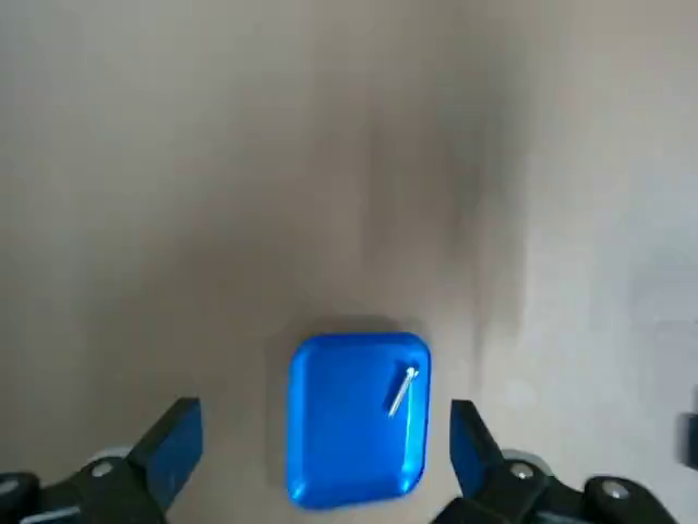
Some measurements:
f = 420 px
how much further does the gripper need to advance to be level with the long screw located at 402,391
In centimetres, please. Round it. -> 10
Could you work out how far sideways the hand needs to shift to line up with the long screw located at 402,391, in centimetres? Round it. Count right as positive. -> 4
